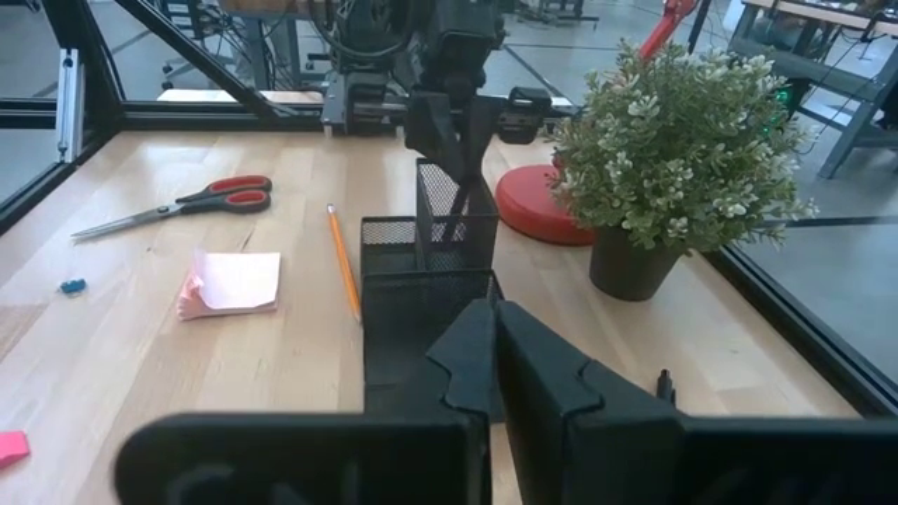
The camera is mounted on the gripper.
approach-axis distance from the jaw tips to the pencil near <331, 211> (cm) = 39.1
the pencil near <331, 211> side relative to gripper (left/right) = left
